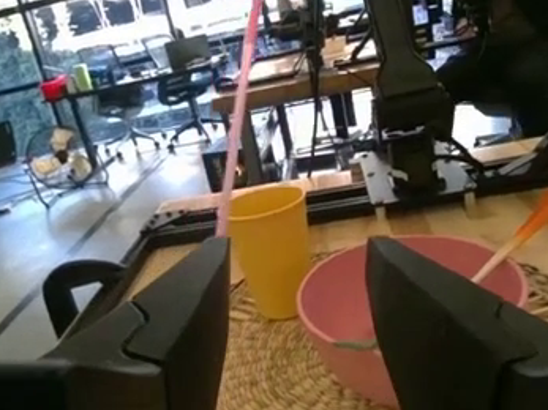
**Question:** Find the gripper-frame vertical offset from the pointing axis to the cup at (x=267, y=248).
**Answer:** down 6.3 inches

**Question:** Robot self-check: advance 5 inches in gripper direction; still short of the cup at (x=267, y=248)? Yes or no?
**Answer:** yes

